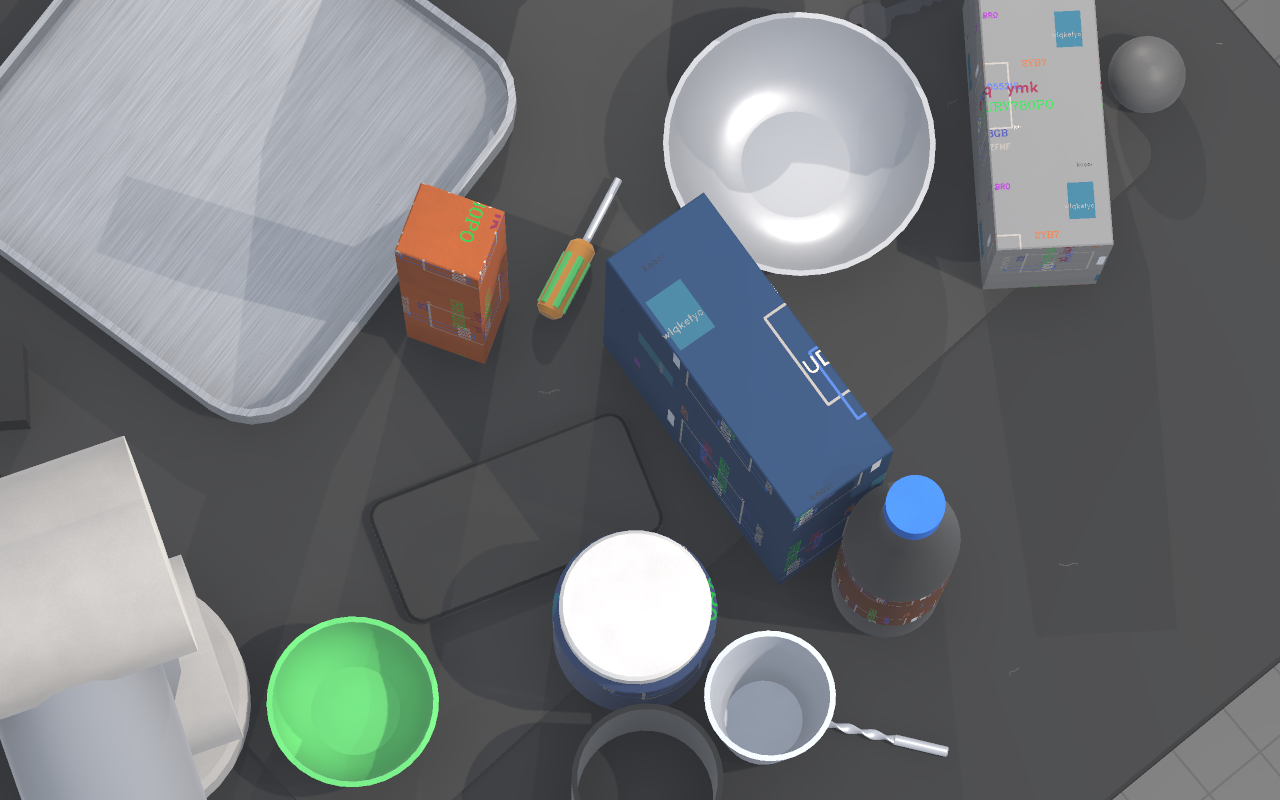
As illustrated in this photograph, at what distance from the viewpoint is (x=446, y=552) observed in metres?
2.634

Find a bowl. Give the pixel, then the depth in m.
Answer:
(352, 701), 2.620 m

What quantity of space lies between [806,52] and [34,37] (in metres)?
0.428

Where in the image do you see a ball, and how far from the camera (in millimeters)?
[1146,74], 2660 millimeters

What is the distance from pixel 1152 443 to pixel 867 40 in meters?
0.272

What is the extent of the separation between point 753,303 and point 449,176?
0.278 m

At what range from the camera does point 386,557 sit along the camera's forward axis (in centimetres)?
263.3

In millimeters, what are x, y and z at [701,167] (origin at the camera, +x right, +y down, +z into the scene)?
(34, -129, 2672)

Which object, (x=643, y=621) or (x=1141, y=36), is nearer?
(x=643, y=621)

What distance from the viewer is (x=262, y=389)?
2656mm

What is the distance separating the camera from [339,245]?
2674mm

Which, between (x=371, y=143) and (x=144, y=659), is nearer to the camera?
(x=144, y=659)

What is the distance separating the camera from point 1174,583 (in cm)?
264.5

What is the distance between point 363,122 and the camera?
2.689 metres

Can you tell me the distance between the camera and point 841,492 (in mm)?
2470

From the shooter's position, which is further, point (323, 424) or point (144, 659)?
point (323, 424)

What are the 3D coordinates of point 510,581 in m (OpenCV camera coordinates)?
(-0.071, 0.099, 2.631)

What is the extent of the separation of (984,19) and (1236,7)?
2.512ft

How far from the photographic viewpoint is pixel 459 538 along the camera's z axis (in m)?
2.635
